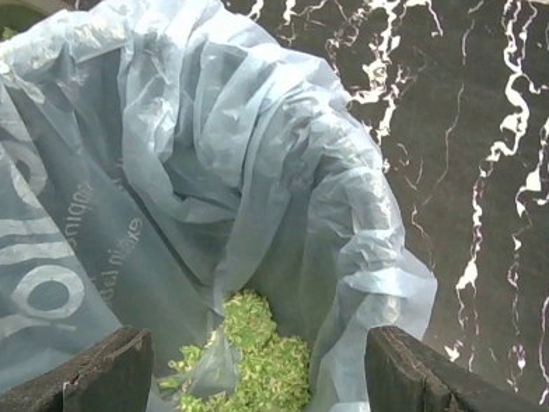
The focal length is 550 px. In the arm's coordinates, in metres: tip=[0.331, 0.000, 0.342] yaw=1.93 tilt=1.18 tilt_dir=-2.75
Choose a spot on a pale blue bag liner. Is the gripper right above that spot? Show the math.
Pale blue bag liner: pixel (136, 161)
Spot straight below the gripper: (283, 395)
Gap right in the image ≈ -0.067 m
Gap up in the image ≈ 0.107 m
Image right, in the arm's axes = (cos(yaw), sin(yaw)) = (cos(1.93), sin(1.93)) = (-0.352, 0.936)
Image up, in the arm's axes = (-sin(yaw), cos(yaw)) = (-0.936, -0.352)
Move = gap right * image right + gap up * image up = -0.067 * (-0.352, 0.936) + 0.107 * (-0.936, -0.352) = (-0.077, -0.100) m
Goal = tip + move = (0.331, 0.000) + (-0.077, -0.100) = (0.254, -0.100) m
Distance to move = sqrt((-0.077)^2 + (-0.100)^2) = 0.126 m
Lined up (within 0.02 m)? 0.126 >= 0.02, so no
